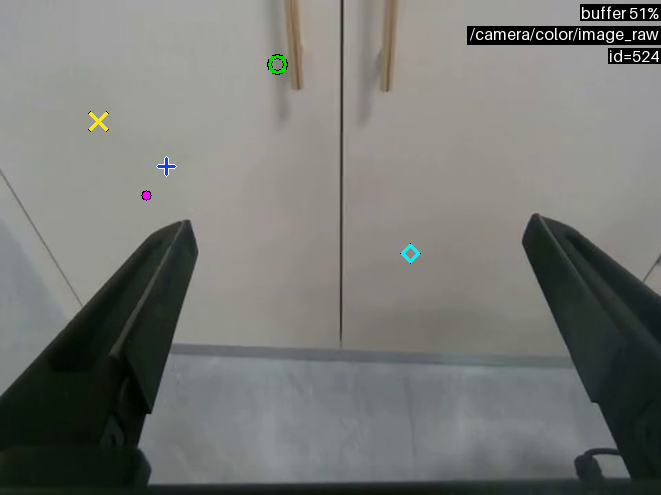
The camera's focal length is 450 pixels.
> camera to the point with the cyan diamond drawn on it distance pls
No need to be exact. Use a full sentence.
The distance from the camera to the point with the cyan diamond drawn on it is 576 mm.
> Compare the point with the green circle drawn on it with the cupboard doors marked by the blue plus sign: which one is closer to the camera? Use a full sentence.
Checking the point with the green circle drawn on it against the cupboard doors marked by the blue plus sign, the one with less depth is the point with the green circle drawn on it.
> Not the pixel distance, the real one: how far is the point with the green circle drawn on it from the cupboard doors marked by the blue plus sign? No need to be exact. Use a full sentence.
The direct distance between the point with the green circle drawn on it and the cupboard doors marked by the blue plus sign works out to 173 mm.
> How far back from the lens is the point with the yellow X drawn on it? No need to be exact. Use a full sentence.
The point with the yellow X drawn on it appears at a camera distance of 461 mm.
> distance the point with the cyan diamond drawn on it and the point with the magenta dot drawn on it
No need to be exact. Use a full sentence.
Straight-line distance, the point with the cyan diamond drawn on it to the point with the magenta dot drawn on it: 327 mm.
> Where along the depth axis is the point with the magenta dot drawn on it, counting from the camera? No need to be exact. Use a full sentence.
Judging by eye, the point with the magenta dot drawn on it is 523 mm from the camera.
